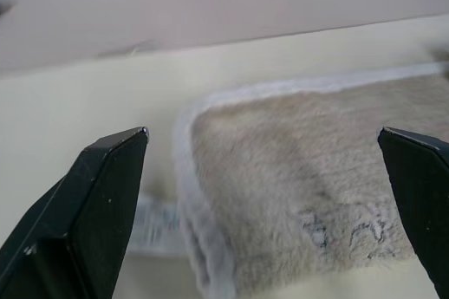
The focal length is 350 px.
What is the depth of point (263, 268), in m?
0.130
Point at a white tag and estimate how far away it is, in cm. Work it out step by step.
Location: (154, 224)
Edges: (155, 255), (161, 200)
Span in pixels = √((161 - 155)² + (255 - 200)²) = 55 px
Real span ≈ 2.2 cm
Depth = focal length · real span / span in pixels = 350 · 2.2 / 55 = 14.0 cm
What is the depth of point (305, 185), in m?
0.155
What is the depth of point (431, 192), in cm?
7.9
